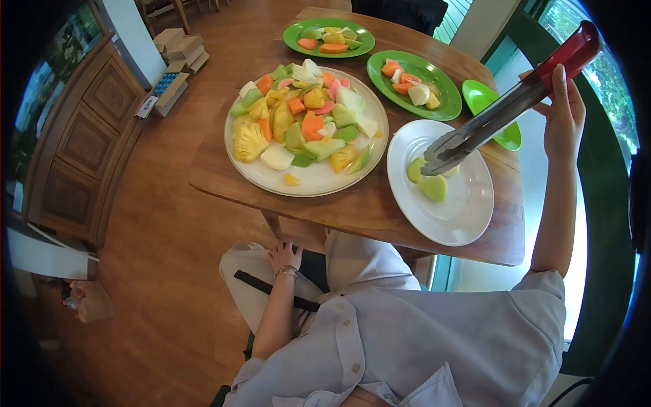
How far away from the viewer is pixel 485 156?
0.35 metres

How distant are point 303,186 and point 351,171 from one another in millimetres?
71

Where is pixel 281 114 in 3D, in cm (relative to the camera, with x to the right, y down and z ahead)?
(-6.8, -13.1, 28.8)

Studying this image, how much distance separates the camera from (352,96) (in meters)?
0.30

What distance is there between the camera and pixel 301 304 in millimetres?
419

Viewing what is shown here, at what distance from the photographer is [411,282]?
43.8cm

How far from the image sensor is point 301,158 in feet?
0.96

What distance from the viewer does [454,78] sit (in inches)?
16.60

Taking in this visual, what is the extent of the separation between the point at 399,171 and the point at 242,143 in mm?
229

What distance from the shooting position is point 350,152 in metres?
0.30

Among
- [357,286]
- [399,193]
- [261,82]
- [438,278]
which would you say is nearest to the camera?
[399,193]

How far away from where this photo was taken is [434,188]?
0.946 feet

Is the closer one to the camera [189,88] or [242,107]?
[242,107]

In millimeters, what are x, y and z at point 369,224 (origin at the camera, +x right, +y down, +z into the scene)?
(59, 32, 287)

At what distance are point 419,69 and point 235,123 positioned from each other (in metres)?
0.39

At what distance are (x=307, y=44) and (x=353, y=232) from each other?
0.41 metres

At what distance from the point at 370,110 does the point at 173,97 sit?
1.60m

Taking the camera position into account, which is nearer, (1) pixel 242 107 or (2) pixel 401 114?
(1) pixel 242 107

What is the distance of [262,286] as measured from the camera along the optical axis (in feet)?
1.43

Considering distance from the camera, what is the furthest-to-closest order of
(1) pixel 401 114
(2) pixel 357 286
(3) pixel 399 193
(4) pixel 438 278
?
(4) pixel 438 278, (2) pixel 357 286, (1) pixel 401 114, (3) pixel 399 193

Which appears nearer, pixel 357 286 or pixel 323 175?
pixel 323 175

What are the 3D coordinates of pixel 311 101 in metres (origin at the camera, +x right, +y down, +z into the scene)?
(-0.023, -0.145, 0.279)

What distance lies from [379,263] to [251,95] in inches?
17.10
